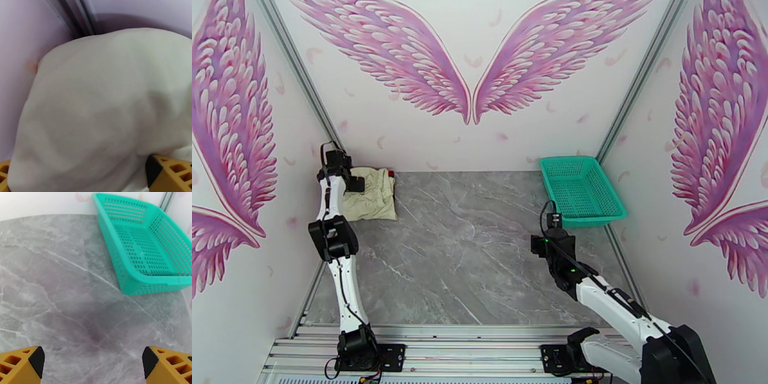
Relative to the gripper, the teal basket at [152, 245] is on the right.
Looking down the gripper's axis, the fingertips are behind the teal basket at [152, 245] by 357 millimetres.
From the hand camera's perspective, the teal basket at [152, 245] is offset from the gripper centerline by 30 millimetres up.
